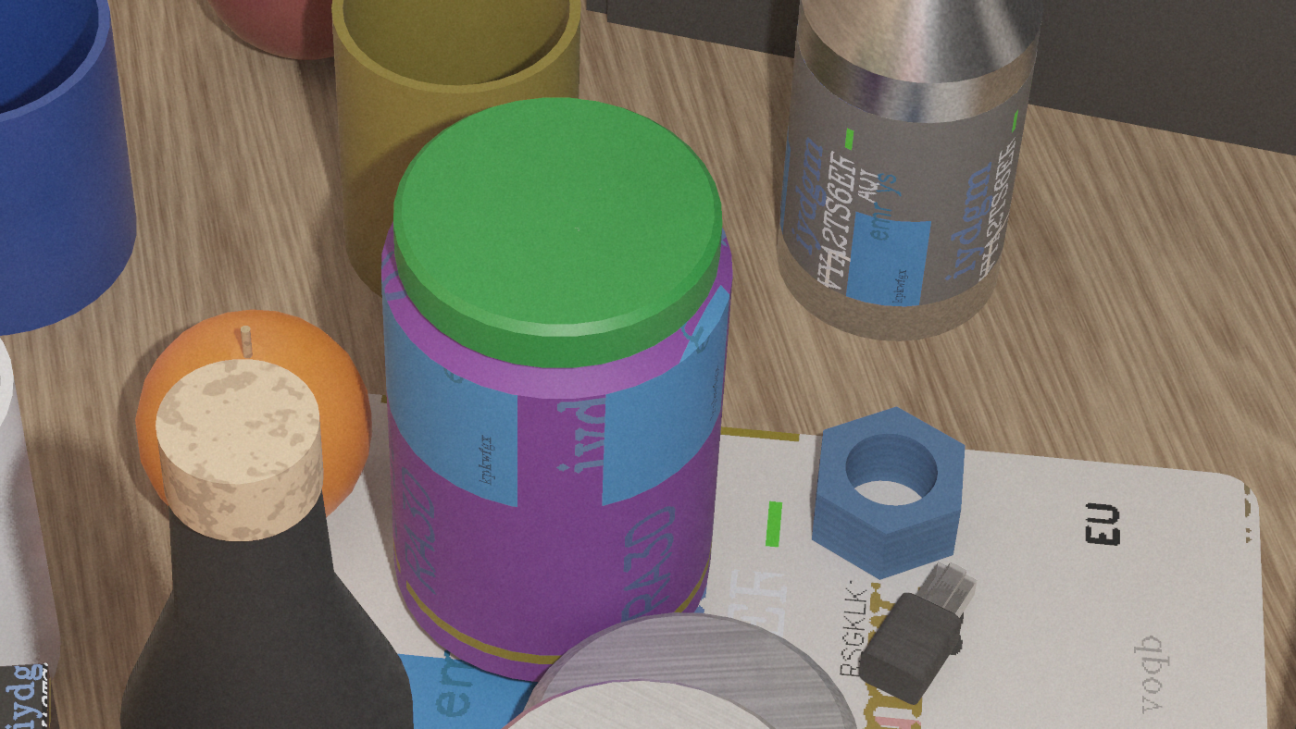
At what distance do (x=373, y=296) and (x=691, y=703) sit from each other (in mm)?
275

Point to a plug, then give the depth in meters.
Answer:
(918,635), 0.833 meters

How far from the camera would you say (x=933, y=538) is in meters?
0.856

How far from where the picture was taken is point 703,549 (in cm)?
82.7

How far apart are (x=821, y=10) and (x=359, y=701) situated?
284 millimetres

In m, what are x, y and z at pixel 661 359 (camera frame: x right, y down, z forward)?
(0.003, -0.001, 0.747)

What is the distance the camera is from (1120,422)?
35.41 inches

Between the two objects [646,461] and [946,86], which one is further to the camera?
[946,86]

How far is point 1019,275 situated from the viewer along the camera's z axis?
93.5cm

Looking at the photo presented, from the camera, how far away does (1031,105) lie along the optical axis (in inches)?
38.63

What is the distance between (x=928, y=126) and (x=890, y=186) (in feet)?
0.083

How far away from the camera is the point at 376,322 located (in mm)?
915

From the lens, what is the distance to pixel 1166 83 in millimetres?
962

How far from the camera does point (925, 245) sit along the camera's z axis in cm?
88.7

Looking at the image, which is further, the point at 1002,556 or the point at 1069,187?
the point at 1069,187

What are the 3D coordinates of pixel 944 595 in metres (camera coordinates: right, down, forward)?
(0.078, 0.061, 0.843)

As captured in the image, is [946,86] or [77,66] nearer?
[946,86]

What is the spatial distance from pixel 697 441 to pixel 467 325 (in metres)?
0.077
